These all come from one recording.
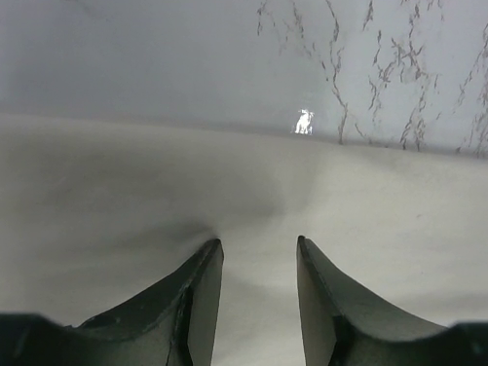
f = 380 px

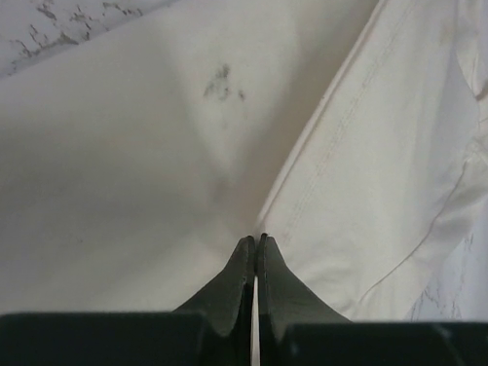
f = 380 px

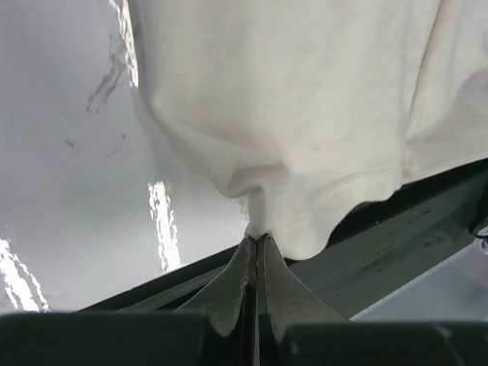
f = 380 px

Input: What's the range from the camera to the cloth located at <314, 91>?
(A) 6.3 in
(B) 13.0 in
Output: A
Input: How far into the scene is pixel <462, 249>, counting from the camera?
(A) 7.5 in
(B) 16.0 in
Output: B
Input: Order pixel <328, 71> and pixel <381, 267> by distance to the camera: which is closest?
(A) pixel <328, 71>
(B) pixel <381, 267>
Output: A
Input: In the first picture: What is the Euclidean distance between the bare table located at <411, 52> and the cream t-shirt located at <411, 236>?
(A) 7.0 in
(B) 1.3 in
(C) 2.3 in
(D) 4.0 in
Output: D
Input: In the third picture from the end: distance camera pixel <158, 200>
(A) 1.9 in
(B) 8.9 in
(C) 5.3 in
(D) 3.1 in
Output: C
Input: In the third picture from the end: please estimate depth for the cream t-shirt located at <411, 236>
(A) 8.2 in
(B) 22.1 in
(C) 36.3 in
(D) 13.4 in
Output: A
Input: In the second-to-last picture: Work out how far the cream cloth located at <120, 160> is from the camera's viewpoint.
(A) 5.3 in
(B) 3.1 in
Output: A
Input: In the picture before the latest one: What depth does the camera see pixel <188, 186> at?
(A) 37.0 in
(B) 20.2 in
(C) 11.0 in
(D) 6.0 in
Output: D
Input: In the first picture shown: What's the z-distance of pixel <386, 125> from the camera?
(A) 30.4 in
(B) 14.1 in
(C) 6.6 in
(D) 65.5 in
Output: C
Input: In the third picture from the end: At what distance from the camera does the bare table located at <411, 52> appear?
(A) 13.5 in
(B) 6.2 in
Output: B
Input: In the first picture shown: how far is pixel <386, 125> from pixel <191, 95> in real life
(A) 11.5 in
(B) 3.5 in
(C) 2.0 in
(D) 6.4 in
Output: B
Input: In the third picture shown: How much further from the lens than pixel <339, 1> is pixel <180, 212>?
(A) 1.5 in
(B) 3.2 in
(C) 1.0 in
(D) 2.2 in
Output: C
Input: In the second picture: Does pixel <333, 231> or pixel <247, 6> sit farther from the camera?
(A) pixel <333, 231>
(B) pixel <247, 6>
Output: A
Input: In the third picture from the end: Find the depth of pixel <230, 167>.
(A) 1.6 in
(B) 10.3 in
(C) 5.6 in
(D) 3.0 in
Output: C
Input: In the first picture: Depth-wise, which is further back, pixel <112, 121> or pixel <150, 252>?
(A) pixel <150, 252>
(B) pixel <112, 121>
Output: A
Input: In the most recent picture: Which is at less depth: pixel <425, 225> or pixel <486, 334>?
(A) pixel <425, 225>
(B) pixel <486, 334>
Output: B
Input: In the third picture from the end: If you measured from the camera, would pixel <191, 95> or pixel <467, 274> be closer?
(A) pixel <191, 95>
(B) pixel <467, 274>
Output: A
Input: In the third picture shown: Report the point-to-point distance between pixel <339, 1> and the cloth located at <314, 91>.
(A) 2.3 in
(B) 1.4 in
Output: B
